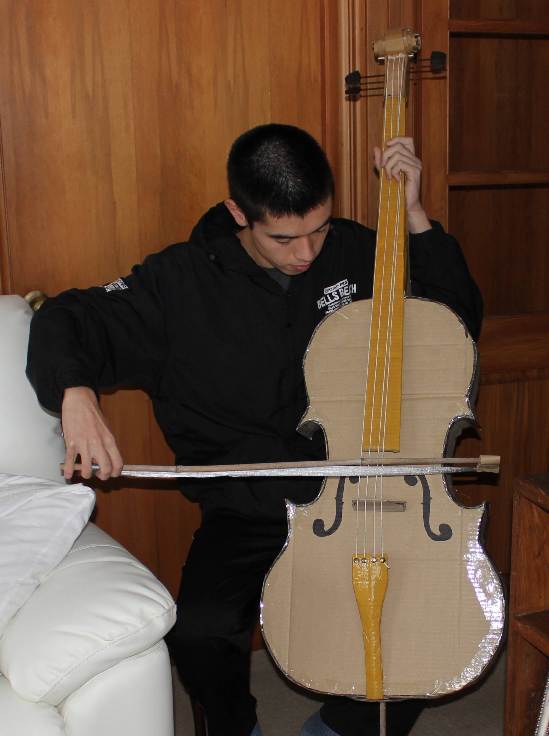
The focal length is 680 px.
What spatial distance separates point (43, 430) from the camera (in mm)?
1326

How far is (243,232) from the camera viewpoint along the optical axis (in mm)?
1485

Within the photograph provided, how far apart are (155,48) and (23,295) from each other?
2.11ft

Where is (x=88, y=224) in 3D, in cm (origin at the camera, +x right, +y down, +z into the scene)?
(-43, -34, 160)

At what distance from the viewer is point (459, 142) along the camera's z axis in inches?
73.0

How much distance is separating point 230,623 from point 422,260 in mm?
784

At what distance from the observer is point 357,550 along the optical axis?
1.03 m

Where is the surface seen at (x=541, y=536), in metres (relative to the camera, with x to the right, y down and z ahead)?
(0.46, 0.29, 1.17)

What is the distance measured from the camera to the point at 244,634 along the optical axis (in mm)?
1236

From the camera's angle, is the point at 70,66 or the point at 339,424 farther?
the point at 70,66

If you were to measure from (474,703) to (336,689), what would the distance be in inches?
29.5

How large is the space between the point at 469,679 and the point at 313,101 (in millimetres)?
1334

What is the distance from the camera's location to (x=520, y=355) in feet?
6.11

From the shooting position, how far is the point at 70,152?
156 centimetres

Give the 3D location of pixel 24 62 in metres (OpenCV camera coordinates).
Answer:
(-0.54, -0.66, 1.49)

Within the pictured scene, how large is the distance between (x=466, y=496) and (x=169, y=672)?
3.54 feet

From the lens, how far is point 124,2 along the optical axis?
5.02 feet

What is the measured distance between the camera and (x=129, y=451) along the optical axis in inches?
68.2

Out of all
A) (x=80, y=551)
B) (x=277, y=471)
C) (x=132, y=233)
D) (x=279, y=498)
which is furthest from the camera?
(x=132, y=233)

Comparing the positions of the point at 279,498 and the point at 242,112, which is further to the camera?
the point at 242,112

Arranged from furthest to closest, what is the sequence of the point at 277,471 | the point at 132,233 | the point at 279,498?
the point at 132,233 → the point at 279,498 → the point at 277,471

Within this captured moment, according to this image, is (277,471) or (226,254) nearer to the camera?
(277,471)

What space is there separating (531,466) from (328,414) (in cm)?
104
